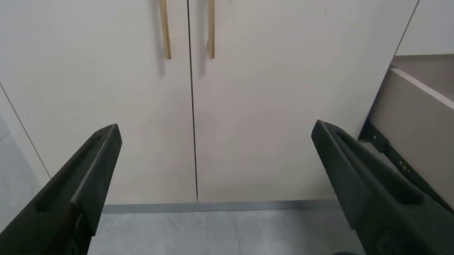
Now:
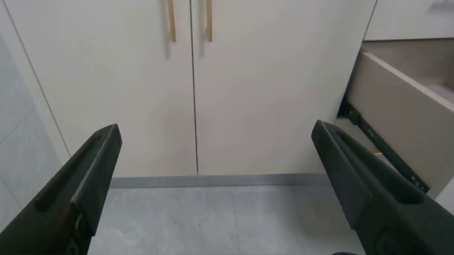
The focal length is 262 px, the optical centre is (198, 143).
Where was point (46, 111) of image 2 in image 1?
[22, 137]
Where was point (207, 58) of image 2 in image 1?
[208, 77]
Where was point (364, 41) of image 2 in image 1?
[395, 55]
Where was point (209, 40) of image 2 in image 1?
[211, 57]
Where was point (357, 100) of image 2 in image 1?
[384, 124]
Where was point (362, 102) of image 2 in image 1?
[390, 127]
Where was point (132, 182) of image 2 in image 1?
[125, 207]
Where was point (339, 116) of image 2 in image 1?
[361, 139]
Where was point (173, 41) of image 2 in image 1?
[168, 57]
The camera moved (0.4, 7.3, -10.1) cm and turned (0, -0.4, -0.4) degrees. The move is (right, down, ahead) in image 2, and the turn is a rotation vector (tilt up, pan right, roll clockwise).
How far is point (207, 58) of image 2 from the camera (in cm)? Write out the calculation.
In image 1: (208, 77)
Lens distortion: small
Without the rotation = (208, 77) rotated by (0, 0.4, 0.4) degrees = (210, 77)
Disparity in y = 77 - 58 = 19 px
Pixels from centre = 77 - 143 = -66 px
Depth = (focal length * move down - pixels from centre * move ahead) / disparity = (262 * 7.3 - (-66) * (-10.1)) / 19 = (1912.6 - 666.6) / 19 = 1246 / 19 = 65.6 cm
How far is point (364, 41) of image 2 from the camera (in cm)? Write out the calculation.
In image 1: (395, 55)
Lens distortion: small
Without the rotation = (395, 55) rotated by (0, 0.4, 0.4) degrees = (398, 56)
Disparity in x = 398 - 364 = 34 px
Pixels from centre = 398 - 198 = 200 px
Depth = (focal length * move right - pixels from centre * move ahead) / disparity = (262 * 0.4 - 200 * (-10.1)) / 34 = (104.8 - (-2020)) / 34 = 2124.8 / 34 = 62.5 cm
